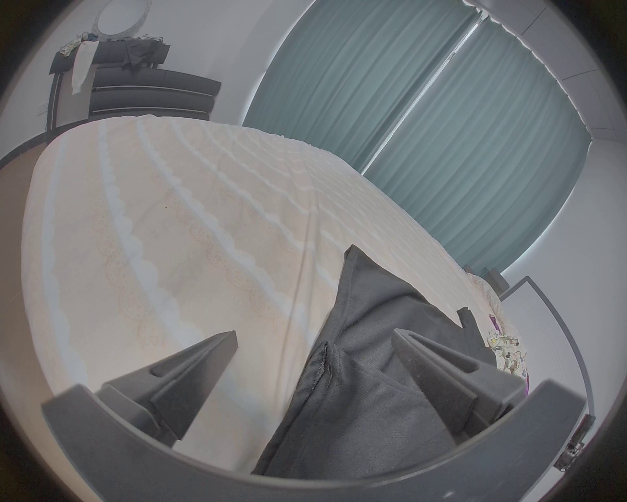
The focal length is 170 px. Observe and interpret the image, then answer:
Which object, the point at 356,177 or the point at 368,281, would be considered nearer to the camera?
the point at 368,281

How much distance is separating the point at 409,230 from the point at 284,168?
60.2 cm

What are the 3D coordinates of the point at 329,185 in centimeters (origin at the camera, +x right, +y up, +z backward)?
(4.8, 19.2, -47.5)

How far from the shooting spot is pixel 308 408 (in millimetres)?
84

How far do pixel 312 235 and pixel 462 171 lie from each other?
5.476 feet

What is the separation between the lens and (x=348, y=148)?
1403 millimetres

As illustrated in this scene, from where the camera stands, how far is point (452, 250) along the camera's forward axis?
1.387 meters

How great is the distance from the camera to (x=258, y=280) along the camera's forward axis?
0.143 meters

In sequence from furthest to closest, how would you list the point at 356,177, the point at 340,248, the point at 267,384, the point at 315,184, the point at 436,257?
1. the point at 356,177
2. the point at 436,257
3. the point at 315,184
4. the point at 340,248
5. the point at 267,384

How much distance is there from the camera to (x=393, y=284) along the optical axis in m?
0.238

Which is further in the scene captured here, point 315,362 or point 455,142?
point 455,142

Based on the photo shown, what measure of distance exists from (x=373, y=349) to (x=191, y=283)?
0.170 metres

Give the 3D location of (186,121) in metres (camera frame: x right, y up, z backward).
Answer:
(-0.293, 0.299, -0.272)

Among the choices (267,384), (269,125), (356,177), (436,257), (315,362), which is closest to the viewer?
(267,384)

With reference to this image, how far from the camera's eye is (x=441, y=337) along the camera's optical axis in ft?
0.744

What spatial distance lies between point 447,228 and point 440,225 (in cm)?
8.9

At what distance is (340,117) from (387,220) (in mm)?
1327

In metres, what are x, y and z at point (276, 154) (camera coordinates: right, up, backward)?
(-0.105, 0.273, -0.432)

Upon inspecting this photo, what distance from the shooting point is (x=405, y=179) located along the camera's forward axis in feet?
4.331

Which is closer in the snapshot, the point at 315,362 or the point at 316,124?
the point at 315,362

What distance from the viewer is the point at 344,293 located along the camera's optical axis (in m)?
0.186

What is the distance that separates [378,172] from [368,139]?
30.9cm

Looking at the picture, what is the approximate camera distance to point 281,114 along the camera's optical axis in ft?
4.829
